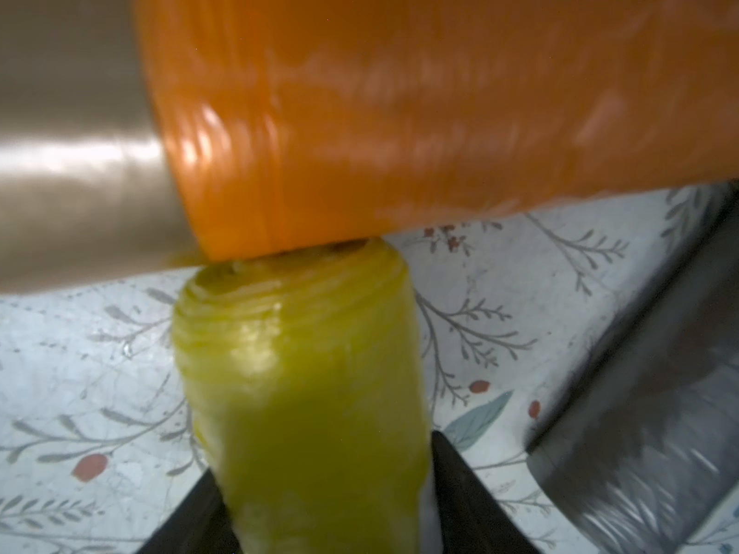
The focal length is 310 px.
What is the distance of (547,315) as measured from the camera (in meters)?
0.119

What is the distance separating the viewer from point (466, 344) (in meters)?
0.112

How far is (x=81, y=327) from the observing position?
74 mm

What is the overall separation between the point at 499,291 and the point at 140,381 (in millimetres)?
114

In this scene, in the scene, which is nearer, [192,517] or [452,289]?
[192,517]

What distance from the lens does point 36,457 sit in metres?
0.081

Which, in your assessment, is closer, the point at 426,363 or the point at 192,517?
the point at 192,517

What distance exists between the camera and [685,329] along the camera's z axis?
0.377 feet

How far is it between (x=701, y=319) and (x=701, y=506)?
0.057 m

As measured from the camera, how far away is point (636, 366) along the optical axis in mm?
119

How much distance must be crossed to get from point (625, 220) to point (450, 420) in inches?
3.56

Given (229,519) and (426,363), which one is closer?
(229,519)

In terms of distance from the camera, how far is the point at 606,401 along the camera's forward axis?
120 mm

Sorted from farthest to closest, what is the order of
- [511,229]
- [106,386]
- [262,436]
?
[511,229] > [106,386] > [262,436]

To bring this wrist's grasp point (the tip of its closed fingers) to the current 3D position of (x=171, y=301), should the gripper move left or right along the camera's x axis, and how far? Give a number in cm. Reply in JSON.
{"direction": "left", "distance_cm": 4.5}

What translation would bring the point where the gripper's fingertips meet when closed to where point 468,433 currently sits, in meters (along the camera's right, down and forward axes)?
(0.046, 0.008, 0.031)

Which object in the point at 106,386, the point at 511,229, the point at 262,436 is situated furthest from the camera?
the point at 511,229

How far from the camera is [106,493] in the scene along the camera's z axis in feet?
0.295

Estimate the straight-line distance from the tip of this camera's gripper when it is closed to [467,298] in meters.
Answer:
0.059

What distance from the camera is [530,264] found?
0.110 m

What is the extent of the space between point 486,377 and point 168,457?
0.110 metres

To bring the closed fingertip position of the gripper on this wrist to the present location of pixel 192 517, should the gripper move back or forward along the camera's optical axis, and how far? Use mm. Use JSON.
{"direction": "back", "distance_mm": 34}

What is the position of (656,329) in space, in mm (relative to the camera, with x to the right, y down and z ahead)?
(101, 17, 120)

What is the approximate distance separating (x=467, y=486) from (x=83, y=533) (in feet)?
0.389

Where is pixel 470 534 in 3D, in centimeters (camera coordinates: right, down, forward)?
(2.1, 5.0, 6.8)

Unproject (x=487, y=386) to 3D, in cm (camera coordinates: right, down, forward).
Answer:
(4.4, 3.8, 12.2)

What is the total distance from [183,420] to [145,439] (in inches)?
0.47
